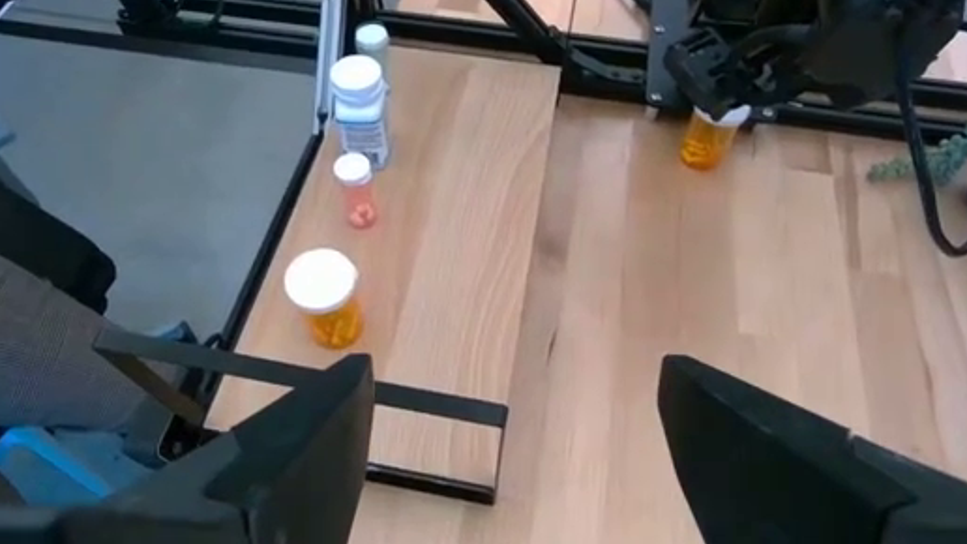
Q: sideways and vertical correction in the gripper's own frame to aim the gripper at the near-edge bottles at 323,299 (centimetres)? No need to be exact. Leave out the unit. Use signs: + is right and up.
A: [-10, -9]
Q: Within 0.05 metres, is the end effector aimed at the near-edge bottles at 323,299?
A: No
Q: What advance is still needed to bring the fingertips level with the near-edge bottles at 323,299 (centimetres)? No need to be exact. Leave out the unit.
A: 25
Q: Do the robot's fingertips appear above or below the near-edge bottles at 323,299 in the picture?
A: Below
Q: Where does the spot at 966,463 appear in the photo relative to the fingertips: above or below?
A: Below
